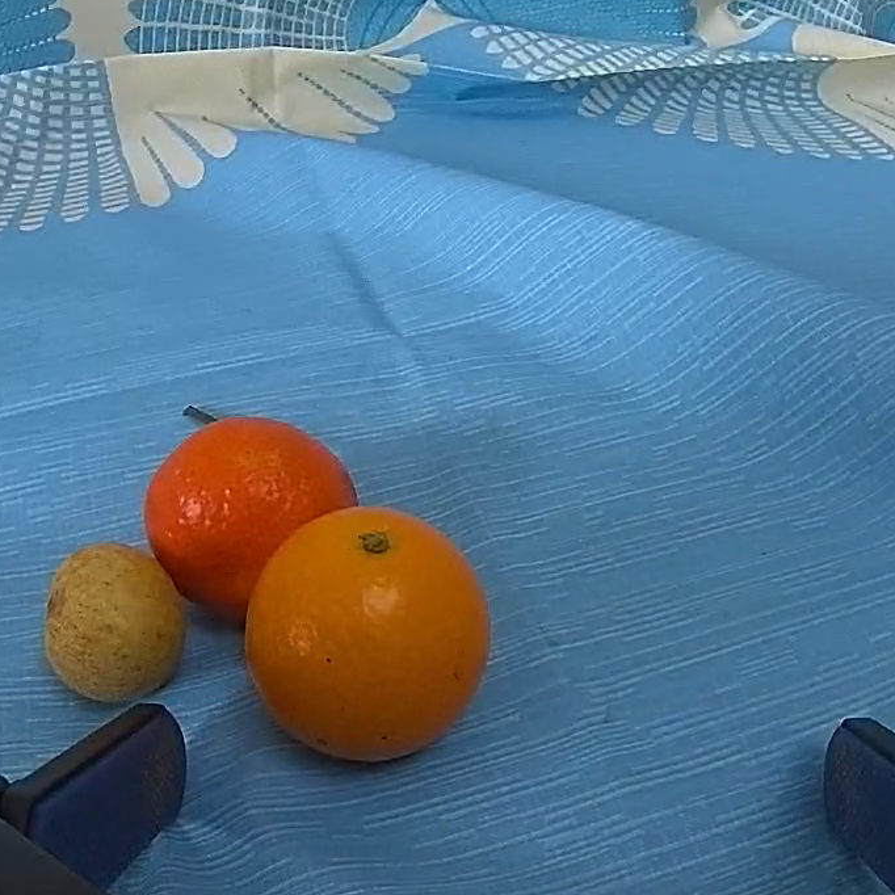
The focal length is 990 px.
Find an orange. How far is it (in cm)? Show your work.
Pixel: (369, 618)
Edge pixels: (321, 752), (413, 517)
Size in the image = sqrt((413 - 321)**2 + (752 - 517)**2) = 252 px
Physical size ~ 3.6 cm
Depth = focal length * physical size / size in the image = 990 * 3.6 / 252 = 14.1 cm
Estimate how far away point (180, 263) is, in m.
0.260
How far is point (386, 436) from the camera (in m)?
0.205
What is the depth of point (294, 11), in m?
0.388
